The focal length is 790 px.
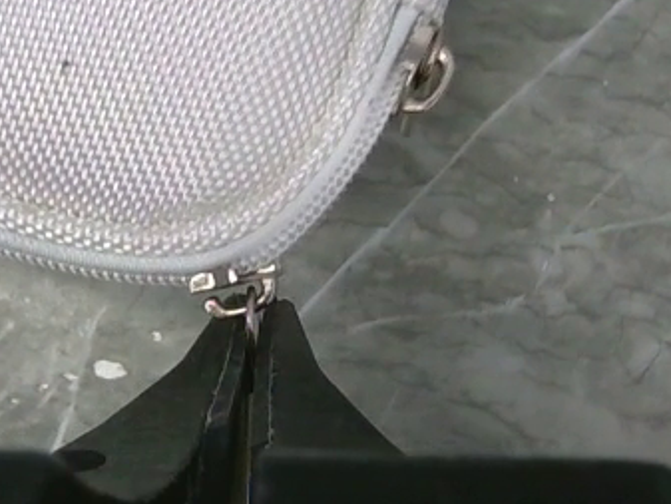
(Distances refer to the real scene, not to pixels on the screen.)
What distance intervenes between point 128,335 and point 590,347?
122 millimetres

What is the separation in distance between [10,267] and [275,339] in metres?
0.109

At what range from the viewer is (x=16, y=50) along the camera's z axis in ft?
0.457

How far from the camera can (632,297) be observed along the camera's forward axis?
212 mm

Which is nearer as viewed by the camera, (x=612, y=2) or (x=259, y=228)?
(x=259, y=228)

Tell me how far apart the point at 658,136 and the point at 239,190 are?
12.3 cm

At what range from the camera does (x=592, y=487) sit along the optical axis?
0.112 feet

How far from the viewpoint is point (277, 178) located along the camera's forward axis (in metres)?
0.144

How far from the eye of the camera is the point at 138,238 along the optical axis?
0.139m

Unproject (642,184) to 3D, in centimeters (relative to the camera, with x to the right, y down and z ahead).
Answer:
(8.0, -1.8, 21.0)

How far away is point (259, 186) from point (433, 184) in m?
0.072

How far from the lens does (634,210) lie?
0.210m

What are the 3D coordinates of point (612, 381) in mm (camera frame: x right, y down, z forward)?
(73, 34, 213)

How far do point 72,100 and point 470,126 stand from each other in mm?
106

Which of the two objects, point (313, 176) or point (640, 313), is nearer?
point (313, 176)

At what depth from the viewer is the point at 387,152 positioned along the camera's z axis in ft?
0.669

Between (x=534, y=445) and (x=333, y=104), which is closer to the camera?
(x=333, y=104)

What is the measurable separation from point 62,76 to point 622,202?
145mm

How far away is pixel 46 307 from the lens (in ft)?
0.656

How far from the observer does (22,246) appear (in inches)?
5.49

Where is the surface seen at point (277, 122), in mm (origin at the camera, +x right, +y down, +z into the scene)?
(-11, -24, 145)
